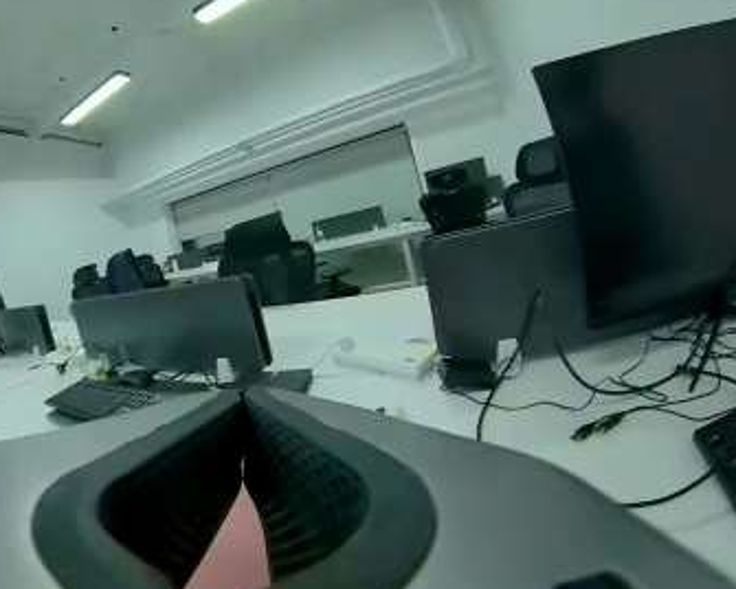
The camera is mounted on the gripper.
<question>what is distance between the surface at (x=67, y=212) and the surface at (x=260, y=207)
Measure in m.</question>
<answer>I'd say 2.821m.</answer>
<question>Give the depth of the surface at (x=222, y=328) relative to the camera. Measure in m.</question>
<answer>Roughly 0.748m from the viewpoint.</answer>
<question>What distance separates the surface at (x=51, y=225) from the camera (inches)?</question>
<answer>117.5in.</answer>
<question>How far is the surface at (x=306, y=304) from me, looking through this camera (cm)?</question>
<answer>That's 135.9cm.</answer>
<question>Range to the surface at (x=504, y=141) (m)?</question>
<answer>Maybe 3.162m.</answer>
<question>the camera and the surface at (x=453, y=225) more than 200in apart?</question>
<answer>No.</answer>
